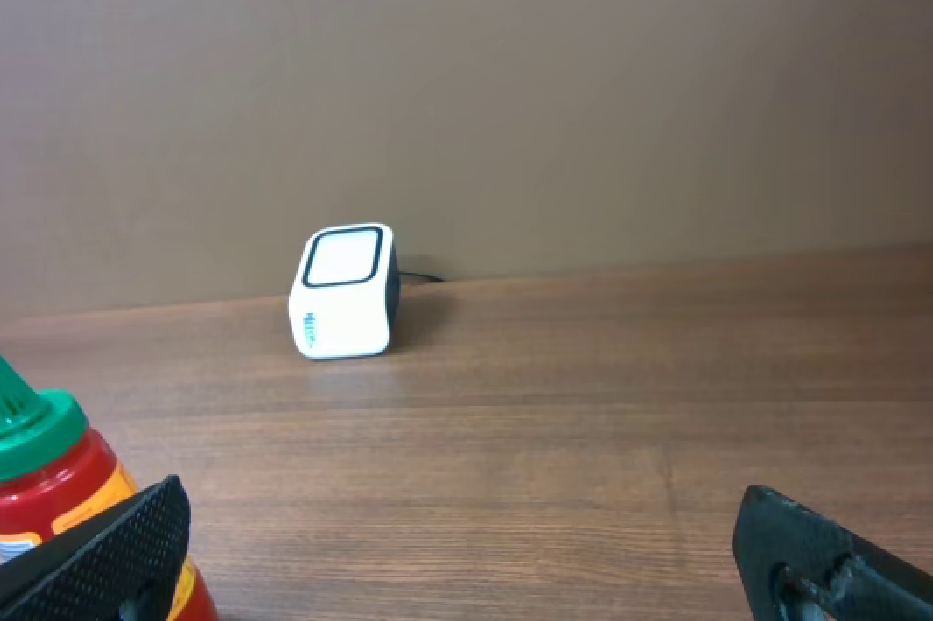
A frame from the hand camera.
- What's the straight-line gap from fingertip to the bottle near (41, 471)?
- 6.9 in.
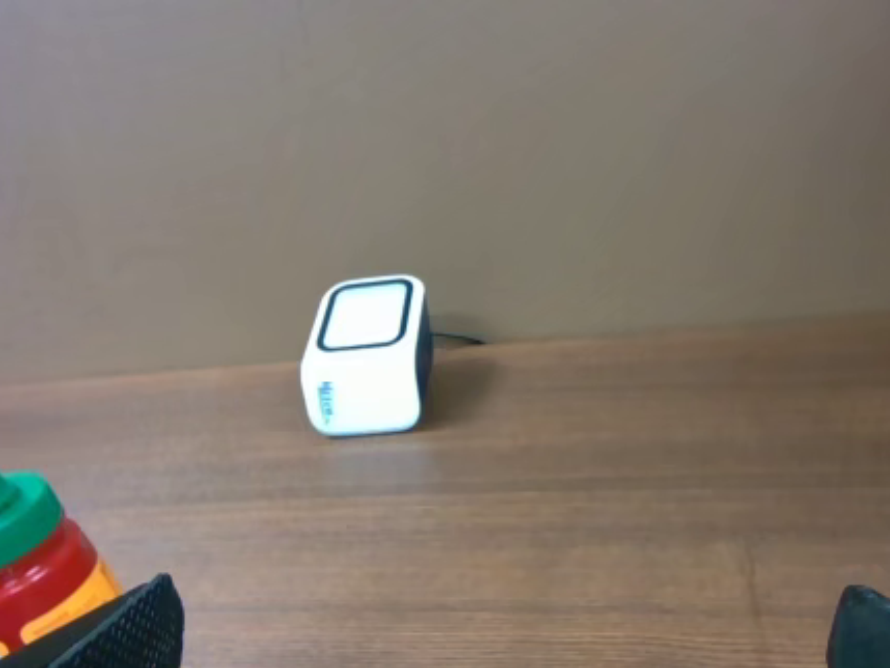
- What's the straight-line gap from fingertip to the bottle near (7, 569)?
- 6.9 in.
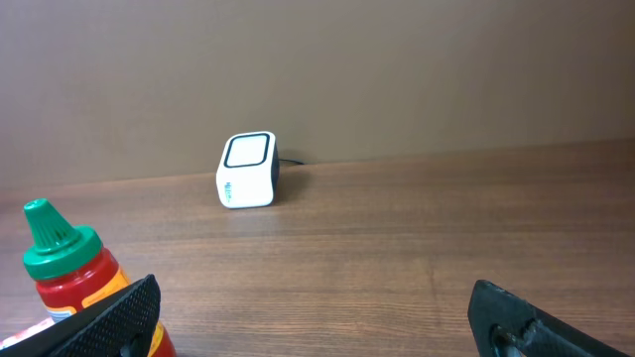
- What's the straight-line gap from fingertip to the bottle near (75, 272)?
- 6.9 in.
